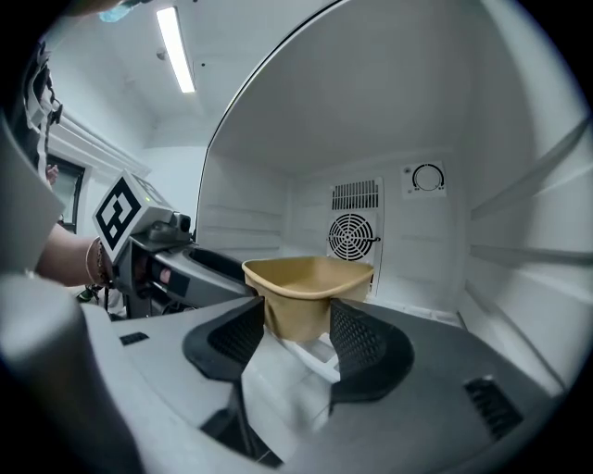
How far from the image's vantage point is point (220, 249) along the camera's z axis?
0.253 meters

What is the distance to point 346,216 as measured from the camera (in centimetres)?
23.9

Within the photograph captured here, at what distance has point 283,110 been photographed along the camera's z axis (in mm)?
130

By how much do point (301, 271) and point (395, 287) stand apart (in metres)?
0.149

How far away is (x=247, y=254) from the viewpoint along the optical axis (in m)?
0.295

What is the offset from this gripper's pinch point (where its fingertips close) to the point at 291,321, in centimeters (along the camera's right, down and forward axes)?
(0.3, 1.7, -0.8)

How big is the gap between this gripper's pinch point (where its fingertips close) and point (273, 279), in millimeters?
54

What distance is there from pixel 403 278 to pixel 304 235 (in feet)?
0.701

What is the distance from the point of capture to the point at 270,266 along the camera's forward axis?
0.157 meters

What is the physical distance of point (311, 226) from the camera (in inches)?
12.13

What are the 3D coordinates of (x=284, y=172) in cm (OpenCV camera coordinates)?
(-2.5, -13.6, 30.3)

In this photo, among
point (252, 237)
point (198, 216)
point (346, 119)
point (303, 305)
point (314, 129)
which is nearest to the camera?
point (303, 305)

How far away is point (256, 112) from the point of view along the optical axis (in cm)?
13.5

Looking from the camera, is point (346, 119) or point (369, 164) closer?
point (346, 119)

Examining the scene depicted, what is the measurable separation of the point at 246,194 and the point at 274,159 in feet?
0.310

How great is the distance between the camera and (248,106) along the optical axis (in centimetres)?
12.5

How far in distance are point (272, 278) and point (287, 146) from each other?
19.4 cm

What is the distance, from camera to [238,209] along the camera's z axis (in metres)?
0.274

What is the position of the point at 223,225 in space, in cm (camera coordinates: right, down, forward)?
(-14.2, -1.4, 25.6)

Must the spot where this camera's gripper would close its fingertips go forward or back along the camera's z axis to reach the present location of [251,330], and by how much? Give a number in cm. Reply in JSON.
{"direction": "back", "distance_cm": 3.0}

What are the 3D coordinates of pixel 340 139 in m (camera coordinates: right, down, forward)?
(0.063, -0.131, 0.171)

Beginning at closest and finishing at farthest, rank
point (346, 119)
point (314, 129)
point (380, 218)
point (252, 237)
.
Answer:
1. point (346, 119)
2. point (314, 129)
3. point (380, 218)
4. point (252, 237)

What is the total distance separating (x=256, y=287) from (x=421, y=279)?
0.217 metres

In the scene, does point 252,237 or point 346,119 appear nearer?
point 346,119

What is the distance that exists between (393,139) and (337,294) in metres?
0.205

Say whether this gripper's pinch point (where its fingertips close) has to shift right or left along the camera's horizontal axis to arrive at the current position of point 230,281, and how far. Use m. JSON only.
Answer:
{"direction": "left", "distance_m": 0.049}

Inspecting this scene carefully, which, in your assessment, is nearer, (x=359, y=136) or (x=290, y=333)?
(x=290, y=333)
